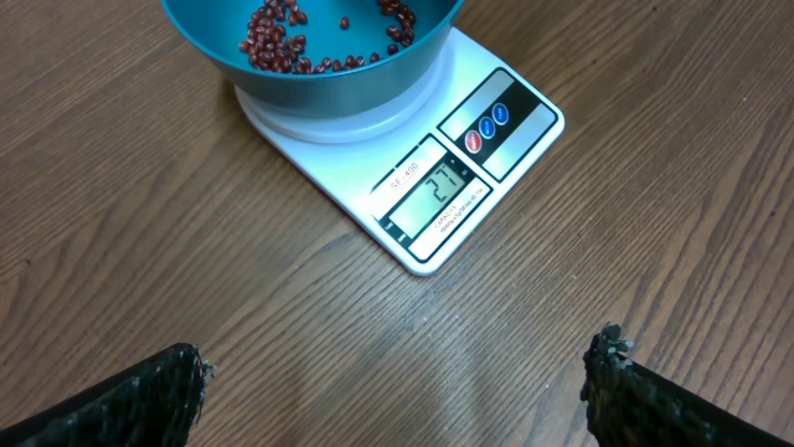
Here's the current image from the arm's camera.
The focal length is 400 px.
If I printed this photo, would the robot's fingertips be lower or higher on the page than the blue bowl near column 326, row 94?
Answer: In the photo, the robot's fingertips appear lower than the blue bowl near column 326, row 94.
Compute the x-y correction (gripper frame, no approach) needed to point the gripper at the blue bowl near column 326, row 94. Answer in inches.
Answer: Move the gripper 1.4 inches to the left and 1.6 inches up.
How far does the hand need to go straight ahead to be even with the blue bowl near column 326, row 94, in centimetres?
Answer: Roughly 13.7 centimetres.
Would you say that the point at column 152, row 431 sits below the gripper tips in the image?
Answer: Yes.
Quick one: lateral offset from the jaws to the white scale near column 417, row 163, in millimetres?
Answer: My estimate is 12 millimetres to the right.
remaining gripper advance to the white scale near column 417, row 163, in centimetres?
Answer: Around 17.8 centimetres to go.
